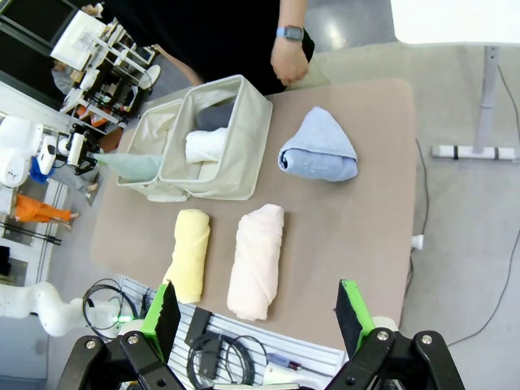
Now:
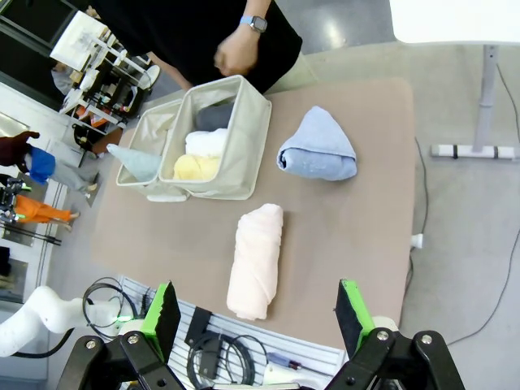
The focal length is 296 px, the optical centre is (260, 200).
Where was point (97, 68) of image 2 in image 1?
[97, 68]
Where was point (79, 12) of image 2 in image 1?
[79, 12]
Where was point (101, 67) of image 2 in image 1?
[102, 66]
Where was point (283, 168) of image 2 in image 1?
[284, 169]
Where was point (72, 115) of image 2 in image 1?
[73, 115]
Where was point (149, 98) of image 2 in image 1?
[149, 98]
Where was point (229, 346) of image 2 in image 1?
[229, 346]
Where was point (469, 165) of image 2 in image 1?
[469, 166]
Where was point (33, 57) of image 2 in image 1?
[34, 56]
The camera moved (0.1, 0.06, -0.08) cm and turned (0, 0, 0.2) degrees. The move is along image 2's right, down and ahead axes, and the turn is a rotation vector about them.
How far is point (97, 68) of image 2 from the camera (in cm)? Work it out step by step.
In image 1: (97, 68)
Lens distortion: too large to triangulate
Estimated depth: about 300.9 cm
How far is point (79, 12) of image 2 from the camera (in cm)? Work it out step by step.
In image 1: (79, 12)
Lens distortion: too large to triangulate
Estimated depth: about 250.7 cm
